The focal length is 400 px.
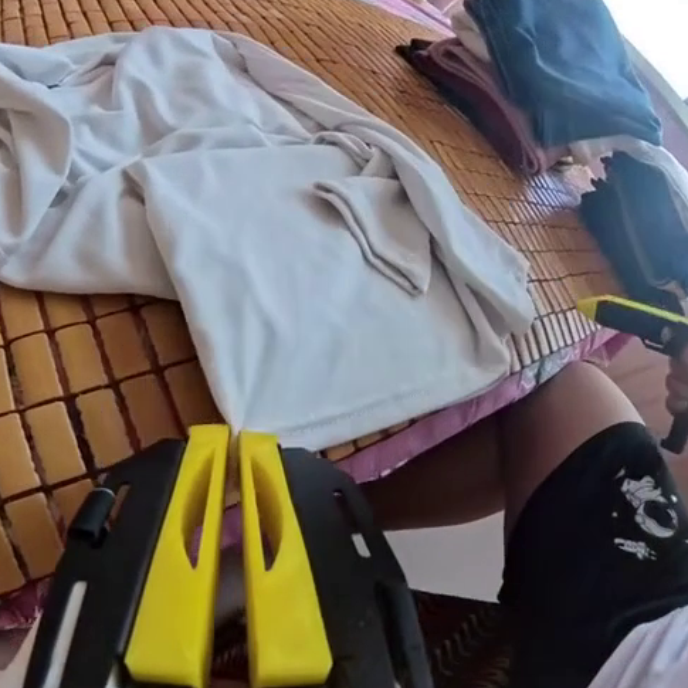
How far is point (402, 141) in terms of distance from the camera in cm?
32.2

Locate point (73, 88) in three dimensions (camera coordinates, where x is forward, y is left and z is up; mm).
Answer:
(213, 172, 195)

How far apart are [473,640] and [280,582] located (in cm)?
34.3

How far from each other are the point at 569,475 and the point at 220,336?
0.329 m

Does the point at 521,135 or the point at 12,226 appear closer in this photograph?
the point at 12,226

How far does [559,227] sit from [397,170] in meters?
0.387

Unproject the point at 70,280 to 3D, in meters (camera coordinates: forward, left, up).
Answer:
(0.168, 0.132, 0.038)

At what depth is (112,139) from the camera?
0.214m

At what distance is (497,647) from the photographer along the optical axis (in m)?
0.272

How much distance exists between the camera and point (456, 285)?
0.993 ft

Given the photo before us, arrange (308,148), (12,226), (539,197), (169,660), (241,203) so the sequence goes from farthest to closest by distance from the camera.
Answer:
(539,197) > (308,148) > (241,203) > (12,226) > (169,660)

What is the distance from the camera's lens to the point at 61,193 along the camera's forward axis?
180 mm

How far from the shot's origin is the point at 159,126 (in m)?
0.236

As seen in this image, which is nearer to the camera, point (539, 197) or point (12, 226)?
point (12, 226)

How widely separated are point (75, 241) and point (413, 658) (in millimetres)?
217

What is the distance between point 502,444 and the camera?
1.466 feet

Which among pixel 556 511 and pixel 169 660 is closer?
pixel 169 660

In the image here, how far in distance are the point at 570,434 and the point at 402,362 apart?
0.233 meters

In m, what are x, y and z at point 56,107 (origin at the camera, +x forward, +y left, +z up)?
(0.159, 0.139, 0.137)

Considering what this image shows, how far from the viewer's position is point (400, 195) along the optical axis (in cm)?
30.9

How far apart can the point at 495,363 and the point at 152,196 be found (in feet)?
0.821

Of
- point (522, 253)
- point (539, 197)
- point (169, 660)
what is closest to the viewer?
point (169, 660)

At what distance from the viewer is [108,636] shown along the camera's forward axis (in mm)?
46
